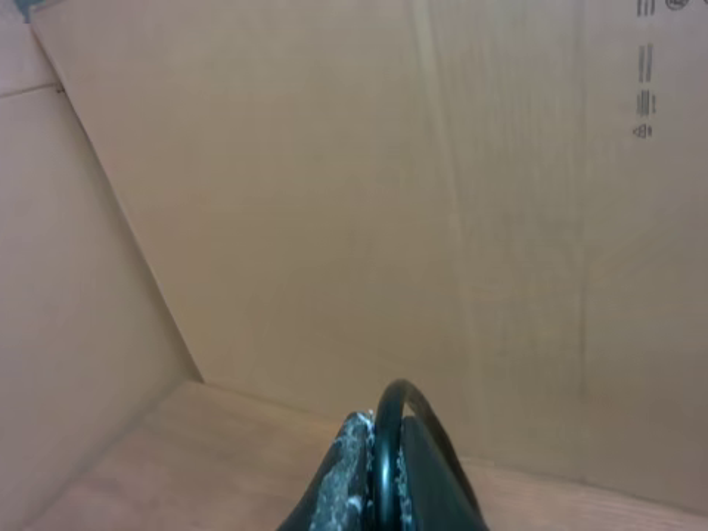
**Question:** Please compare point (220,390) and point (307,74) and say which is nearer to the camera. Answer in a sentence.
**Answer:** Comparing point (220,390) with point (307,74), the nearer to the camera is point (307,74).

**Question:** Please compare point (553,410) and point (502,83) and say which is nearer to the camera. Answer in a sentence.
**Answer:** Comparing point (553,410) with point (502,83), the nearer to the camera is point (502,83).

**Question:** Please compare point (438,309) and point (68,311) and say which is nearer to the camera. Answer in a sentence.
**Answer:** Comparing point (438,309) with point (68,311), the nearer to the camera is point (438,309).

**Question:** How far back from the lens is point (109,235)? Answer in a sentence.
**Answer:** The estimated depth of point (109,235) from the camera is 1.027 metres.

